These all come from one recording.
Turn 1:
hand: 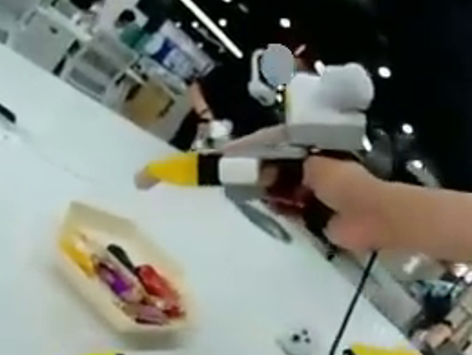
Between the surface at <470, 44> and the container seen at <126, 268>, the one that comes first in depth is the container seen at <126, 268>.
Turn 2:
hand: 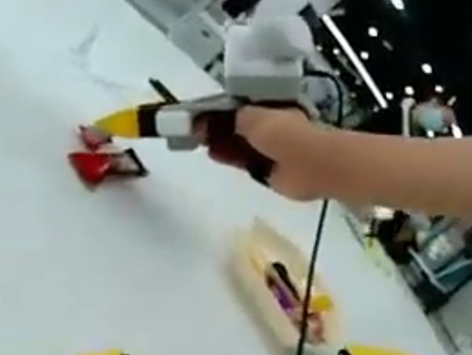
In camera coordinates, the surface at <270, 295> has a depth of 40.5 cm.
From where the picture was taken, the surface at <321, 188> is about 31.4 cm away.
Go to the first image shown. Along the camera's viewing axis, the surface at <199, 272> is 65.0 cm out.
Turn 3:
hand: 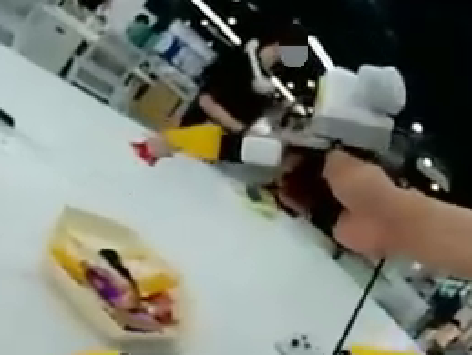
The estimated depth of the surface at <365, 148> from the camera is 30.9 cm.
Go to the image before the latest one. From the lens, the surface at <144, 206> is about 38.2 cm away.
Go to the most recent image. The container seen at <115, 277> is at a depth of 42.3 cm.
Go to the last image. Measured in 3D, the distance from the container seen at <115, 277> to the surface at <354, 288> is 141.9 cm.
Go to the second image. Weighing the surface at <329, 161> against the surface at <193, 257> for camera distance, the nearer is the surface at <329, 161>.
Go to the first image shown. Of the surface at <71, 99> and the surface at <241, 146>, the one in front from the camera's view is the surface at <241, 146>.
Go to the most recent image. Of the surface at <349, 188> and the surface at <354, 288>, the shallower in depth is the surface at <349, 188>.
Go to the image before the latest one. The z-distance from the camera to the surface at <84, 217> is 29.4 cm.
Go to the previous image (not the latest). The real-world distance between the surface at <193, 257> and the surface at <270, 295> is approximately 9.4 cm.
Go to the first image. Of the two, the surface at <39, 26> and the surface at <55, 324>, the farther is the surface at <39, 26>.
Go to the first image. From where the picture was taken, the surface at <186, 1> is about 496.3 cm away.
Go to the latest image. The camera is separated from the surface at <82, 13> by 352.3 cm.
